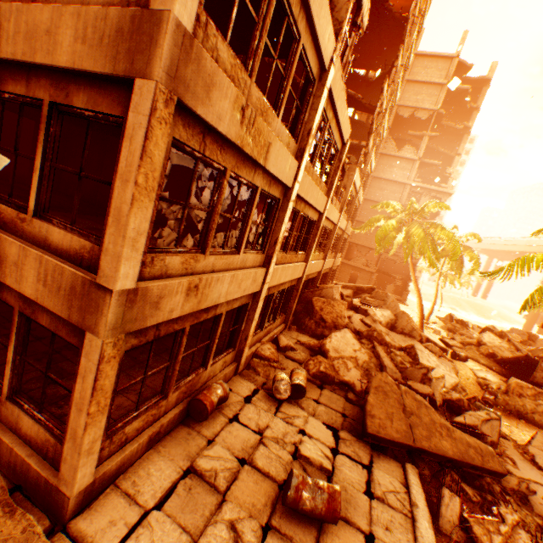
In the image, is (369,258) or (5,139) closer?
(5,139)

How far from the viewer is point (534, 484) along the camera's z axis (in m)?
7.76

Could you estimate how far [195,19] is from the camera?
10.3ft

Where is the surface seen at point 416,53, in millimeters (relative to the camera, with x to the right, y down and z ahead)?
(18382, -27654, 34500)

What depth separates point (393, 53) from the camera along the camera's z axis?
74.8 ft

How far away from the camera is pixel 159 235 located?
26.8 feet

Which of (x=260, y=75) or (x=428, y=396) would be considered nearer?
(x=428, y=396)

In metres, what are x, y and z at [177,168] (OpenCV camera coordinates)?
(-4.77, -5.24, 13.80)

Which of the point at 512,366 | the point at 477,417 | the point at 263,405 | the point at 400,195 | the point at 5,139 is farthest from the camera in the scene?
the point at 400,195

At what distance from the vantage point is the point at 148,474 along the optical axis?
4.68 m

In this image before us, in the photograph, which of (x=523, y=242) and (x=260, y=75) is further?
(x=523, y=242)

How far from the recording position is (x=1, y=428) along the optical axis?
435 centimetres

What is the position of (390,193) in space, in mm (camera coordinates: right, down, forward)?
(16190, -10659, 36875)

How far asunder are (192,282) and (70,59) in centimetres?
321

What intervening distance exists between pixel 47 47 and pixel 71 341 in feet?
12.3

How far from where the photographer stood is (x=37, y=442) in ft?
13.6

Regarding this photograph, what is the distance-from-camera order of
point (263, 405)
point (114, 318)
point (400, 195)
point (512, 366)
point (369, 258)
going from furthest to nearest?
point (369, 258), point (400, 195), point (512, 366), point (263, 405), point (114, 318)

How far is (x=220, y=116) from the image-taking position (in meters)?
3.87

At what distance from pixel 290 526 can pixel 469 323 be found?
3313 cm

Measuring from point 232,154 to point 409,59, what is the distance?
26619mm

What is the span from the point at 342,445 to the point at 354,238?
34.8 meters

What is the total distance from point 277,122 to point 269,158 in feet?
2.57

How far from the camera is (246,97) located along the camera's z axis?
4.48 m
